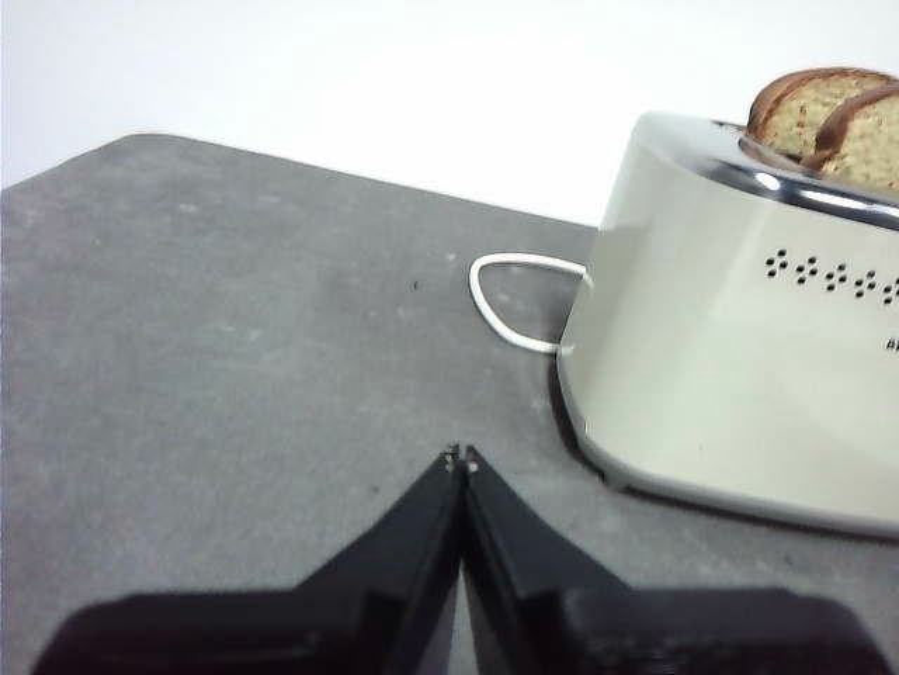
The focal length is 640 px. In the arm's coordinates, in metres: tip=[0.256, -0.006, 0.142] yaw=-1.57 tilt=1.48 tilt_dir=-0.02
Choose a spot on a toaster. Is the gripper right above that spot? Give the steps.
Toaster: at (731, 353)
Going straight down, the gripper lands: below the picture
Offset right in the picture: about 0.134 m
Offset up in the picture: about 0.158 m
Picture right, in the arm's axes = (cos(yaw), sin(yaw)) = (cos(-1.57), sin(-1.57)) = (0.001, -1.000)
Picture up, in the arm's axes = (-sin(yaw), cos(yaw)) = (1.000, 0.001)
Move = offset right * picture right + offset up * picture up = 0.134 * (0.001, -1.000) + 0.158 * (1.000, 0.001) = (0.158, -0.134) m
Target = tip + move = (0.256, -0.006) + (0.158, -0.134) = (0.414, -0.140) m
Length of the move = sqrt(0.158^2 + (-0.134)^2) = 0.207 m
Lined up (within 0.02 m)? 0.207 >= 0.02, so no
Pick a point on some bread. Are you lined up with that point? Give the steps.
Bread: at (870, 141)
Going straight down, the gripper lands: below the picture
Offset right in the picture: about 0.209 m
Offset up in the picture: about 0.251 m
Picture right, in the arm's axes = (cos(yaw), sin(yaw)) = (cos(-1.57), sin(-1.57)) = (0.001, -1.000)
Picture up, in the arm's axes = (-sin(yaw), cos(yaw)) = (1.000, 0.001)
Move = offset right * picture right + offset up * picture up = 0.209 * (0.001, -1.000) + 0.251 * (1.000, 0.001) = (0.251, -0.209) m
Target = tip + move = (0.256, -0.006) + (0.251, -0.209) = (0.507, -0.215) m
Length of the move = sqrt(0.251^2 + (-0.209)^2) = 0.327 m
Lined up (within 0.02 m)? 0.327 >= 0.02, so no
